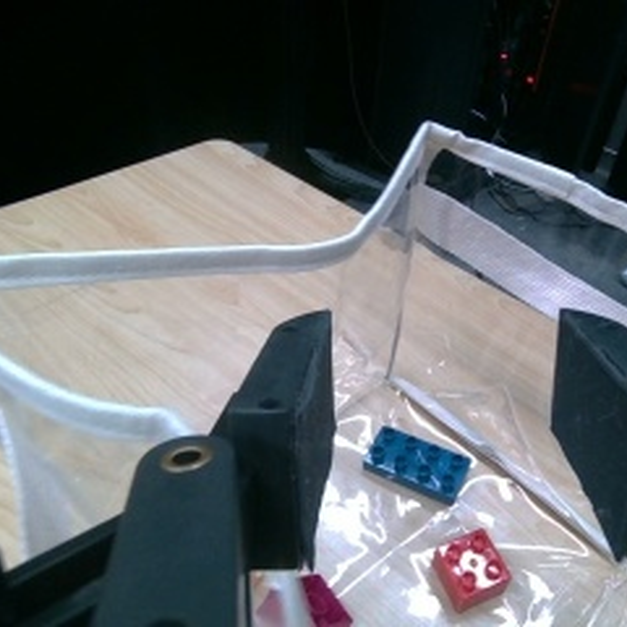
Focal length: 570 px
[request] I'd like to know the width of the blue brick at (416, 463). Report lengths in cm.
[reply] I'd estimate 3.1 centimetres.
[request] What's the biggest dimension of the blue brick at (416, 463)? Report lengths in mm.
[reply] I'd put the blue brick at (416, 463) at 64 millimetres.
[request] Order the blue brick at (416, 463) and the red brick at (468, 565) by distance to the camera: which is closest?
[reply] That would be the red brick.
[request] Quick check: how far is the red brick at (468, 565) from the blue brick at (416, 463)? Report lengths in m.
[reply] About 0.072 metres.
